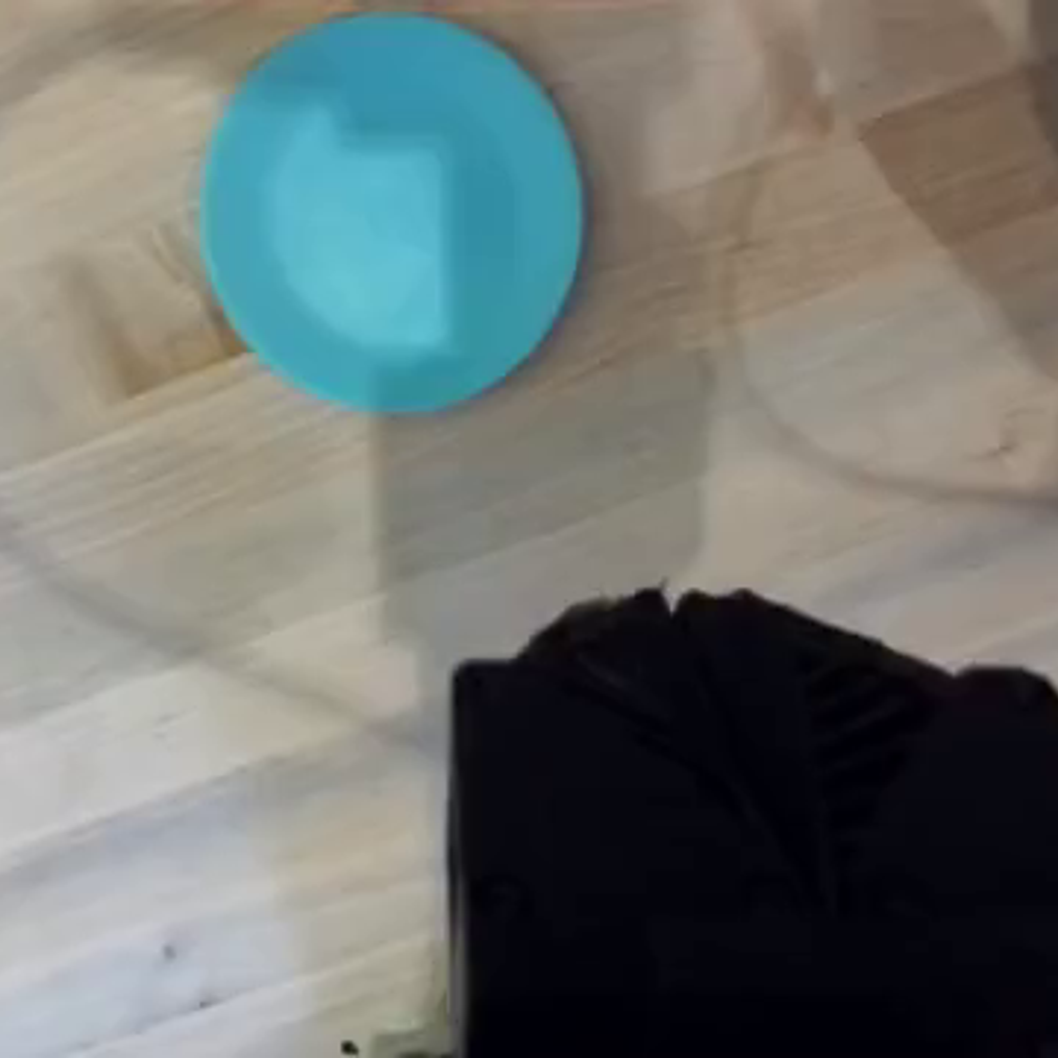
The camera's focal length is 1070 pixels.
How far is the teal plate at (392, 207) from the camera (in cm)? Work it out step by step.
Real size: about 11.6 cm
Edge pixels: (198, 213), (586, 213)
Size in the image = 586 - 198 = 388 px
Depth = focal length * real size / size in the image = 1070 * 11.6 / 388 = 32.0 cm
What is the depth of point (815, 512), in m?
0.369
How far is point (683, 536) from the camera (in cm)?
36.9
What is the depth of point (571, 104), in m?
0.323
